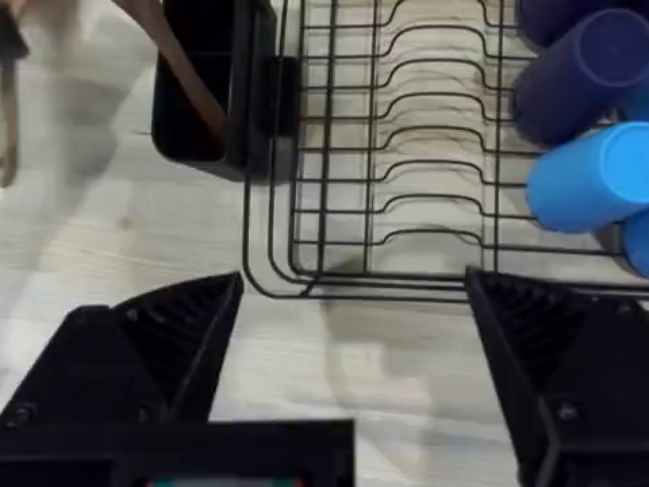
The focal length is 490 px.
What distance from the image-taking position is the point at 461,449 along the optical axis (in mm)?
423

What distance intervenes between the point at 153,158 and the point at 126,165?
2.6 centimetres

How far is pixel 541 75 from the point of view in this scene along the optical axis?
354 millimetres

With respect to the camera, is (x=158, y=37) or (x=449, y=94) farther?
(x=449, y=94)

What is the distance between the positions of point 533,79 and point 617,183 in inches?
4.44

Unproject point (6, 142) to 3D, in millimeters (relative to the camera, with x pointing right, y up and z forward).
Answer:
(-299, 95, 477)

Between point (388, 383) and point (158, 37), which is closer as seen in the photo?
point (158, 37)

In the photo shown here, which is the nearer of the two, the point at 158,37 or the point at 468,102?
the point at 158,37

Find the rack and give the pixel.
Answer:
(450, 203)

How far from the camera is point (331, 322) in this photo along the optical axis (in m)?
0.439

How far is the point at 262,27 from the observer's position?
37.5 centimetres

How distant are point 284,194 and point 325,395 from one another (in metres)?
0.182

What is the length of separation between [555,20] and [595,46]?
79 mm

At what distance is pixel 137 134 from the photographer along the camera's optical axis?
466 mm

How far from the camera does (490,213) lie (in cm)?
42.5

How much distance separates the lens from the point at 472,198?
428mm

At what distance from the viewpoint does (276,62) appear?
16.18 inches

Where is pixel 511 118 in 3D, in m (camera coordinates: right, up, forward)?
(0.163, 0.109, 0.422)
